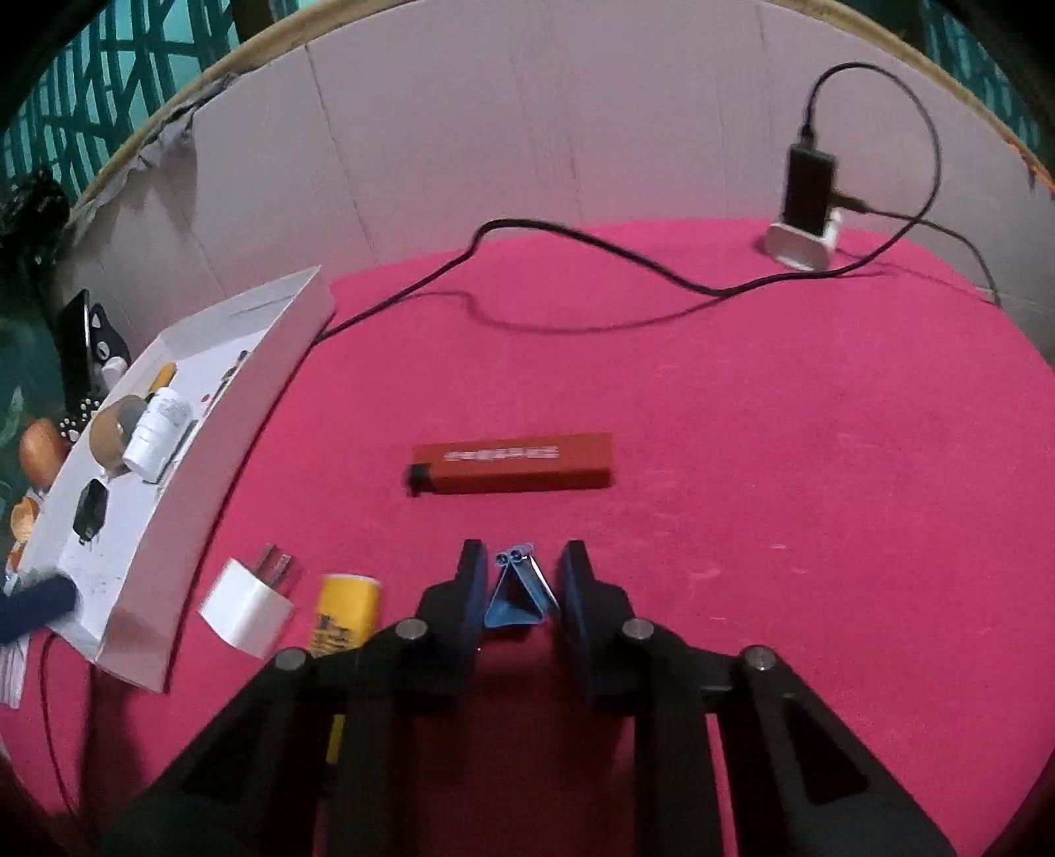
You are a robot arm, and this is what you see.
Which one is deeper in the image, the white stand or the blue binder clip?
The white stand.
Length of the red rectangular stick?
3 inches.
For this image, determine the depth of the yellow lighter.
5 inches.
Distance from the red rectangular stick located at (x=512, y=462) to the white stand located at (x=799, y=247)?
11 inches.
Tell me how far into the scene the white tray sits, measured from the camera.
7 inches.
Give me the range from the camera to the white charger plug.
4 inches.
